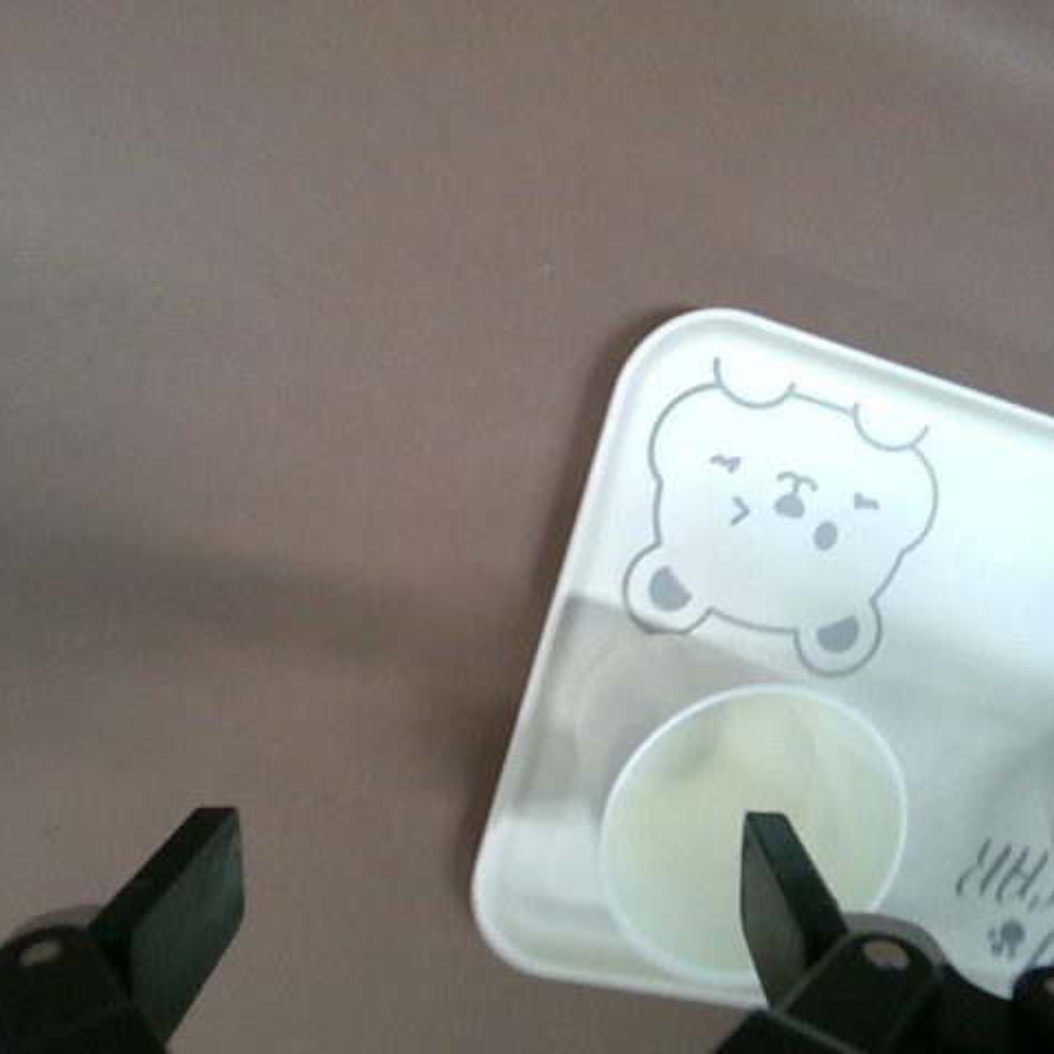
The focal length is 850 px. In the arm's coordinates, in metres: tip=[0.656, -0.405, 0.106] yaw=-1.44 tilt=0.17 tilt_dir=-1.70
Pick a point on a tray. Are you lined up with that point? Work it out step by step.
Tray: pixel (1004, 580)
Going straight down, the gripper lands at: (457, 689)
Gap right in the image ≈ 0.188 m
Gap up in the image ≈ 0.026 m
Image right, in the arm's axes = (cos(yaw), sin(yaw)) = (cos(-1.44), sin(-1.44)) = (0.130, -0.991)
Image up, in the arm's axes = (-sin(yaw), cos(yaw)) = (0.991, 0.130)
Move = gap right · image right + gap up · image up = 0.188 · (0.130, -0.991) + 0.026 · (0.991, 0.130) = (0.050, -0.183) m
Goal = tip + move = (0.656, -0.405) + (0.050, -0.183) = (0.706, -0.588) m
Distance to move = √(0.050² + (-0.183)²) = 0.190 m
Lined up (within 0.02 m)? 0.190 ≥ 0.02, so no
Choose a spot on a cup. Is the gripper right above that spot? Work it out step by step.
Cup: pixel (754, 747)
Going straight down, the gripper lands at: (457, 689)
Gap right in the image ≈ 0.097 m
Gap up in the image ≈ -0.026 m
Image right, in the arm's axes = (cos(yaw), sin(yaw)) = (cos(-1.44), sin(-1.44)) = (0.130, -0.991)
Image up, in the arm's axes = (-sin(yaw), cos(yaw)) = (0.991, 0.130)
Move = gap right · image right + gap up · image up = 0.097 · (0.130, -0.991) + (-0.026) · (0.991, 0.130) = (-0.013, -0.100) m
Goal = tip + move = (0.656, -0.405) + (-0.013, -0.100) = (0.643, -0.505) m
Distance to move = √((-0.013)² + (-0.100)²) = 0.101 m
Lined up (within 0.02 m)? 0.101 ≥ 0.02, so no
